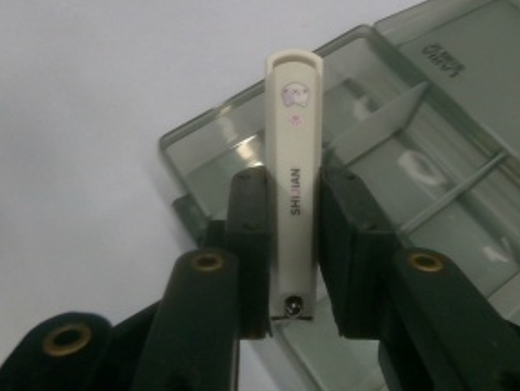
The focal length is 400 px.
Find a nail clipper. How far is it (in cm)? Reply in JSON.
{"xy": [293, 180], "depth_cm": 8.7}
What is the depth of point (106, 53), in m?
0.26
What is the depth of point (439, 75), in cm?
23.5
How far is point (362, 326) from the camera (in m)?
0.07
